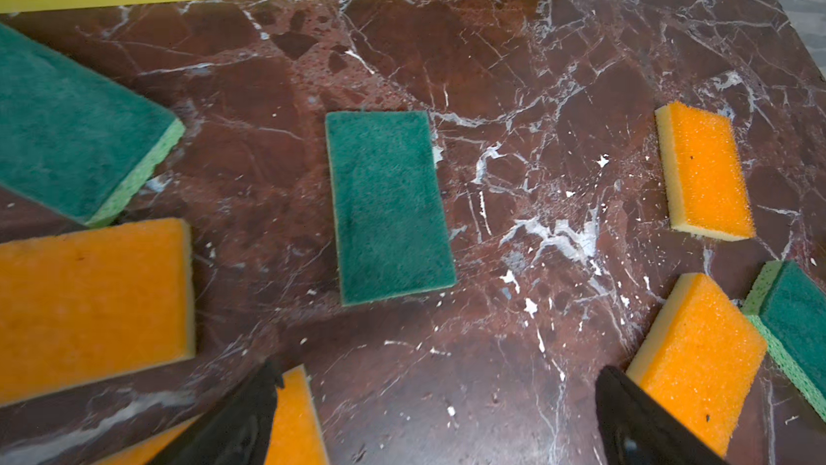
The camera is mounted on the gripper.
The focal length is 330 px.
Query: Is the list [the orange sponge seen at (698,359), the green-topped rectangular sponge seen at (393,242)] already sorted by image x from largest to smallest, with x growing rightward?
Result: yes
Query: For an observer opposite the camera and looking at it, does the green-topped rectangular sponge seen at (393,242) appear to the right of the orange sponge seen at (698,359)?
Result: yes
